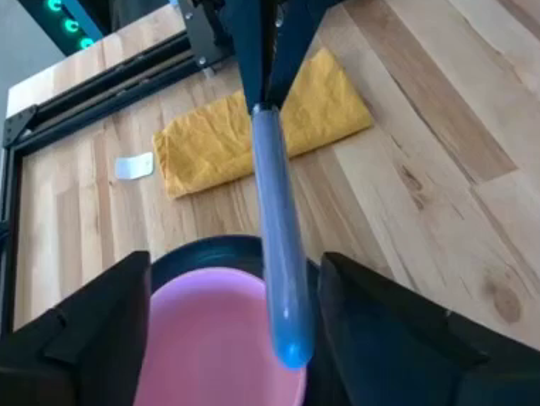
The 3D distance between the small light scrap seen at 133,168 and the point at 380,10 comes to thirty-five centimetres.
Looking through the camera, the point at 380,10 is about fifty-six centimetres away.
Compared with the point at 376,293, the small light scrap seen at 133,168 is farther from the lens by forty-seven centimetres.
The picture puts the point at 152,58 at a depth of sixty-three centimetres.
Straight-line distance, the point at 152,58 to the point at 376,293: sixty-one centimetres.
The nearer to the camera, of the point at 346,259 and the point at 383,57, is the point at 346,259.
